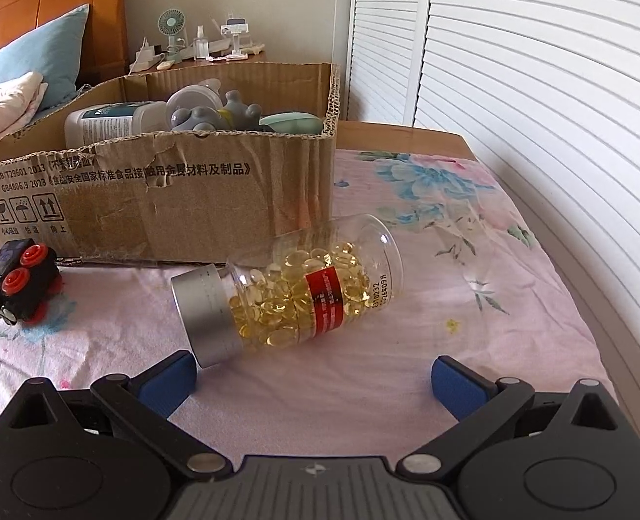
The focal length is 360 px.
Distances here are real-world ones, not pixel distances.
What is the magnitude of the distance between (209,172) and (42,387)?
11.7 cm

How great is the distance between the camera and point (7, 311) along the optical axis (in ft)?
0.476

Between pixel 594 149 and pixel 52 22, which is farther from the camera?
pixel 52 22

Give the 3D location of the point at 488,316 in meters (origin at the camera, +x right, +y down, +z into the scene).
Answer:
(0.086, 0.028, 0.171)

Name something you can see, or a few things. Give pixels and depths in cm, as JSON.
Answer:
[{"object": "cardboard box", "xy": [170, 191], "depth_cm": 16.5}, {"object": "capsule jar", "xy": [288, 292], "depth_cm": 14.2}]

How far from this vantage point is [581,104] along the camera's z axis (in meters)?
0.278

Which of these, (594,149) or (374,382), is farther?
(594,149)

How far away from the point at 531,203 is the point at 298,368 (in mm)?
377

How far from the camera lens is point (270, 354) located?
15.6cm

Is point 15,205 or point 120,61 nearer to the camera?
point 15,205

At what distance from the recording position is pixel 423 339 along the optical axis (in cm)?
16.3

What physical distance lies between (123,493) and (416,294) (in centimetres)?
16.7

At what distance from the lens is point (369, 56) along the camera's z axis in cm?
104.6

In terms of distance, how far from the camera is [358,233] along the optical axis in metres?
0.161

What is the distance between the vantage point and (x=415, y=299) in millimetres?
184

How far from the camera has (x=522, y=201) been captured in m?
0.408

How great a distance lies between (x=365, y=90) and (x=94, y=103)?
3.327ft

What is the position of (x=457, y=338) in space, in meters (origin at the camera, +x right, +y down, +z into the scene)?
(0.066, 0.037, 0.163)
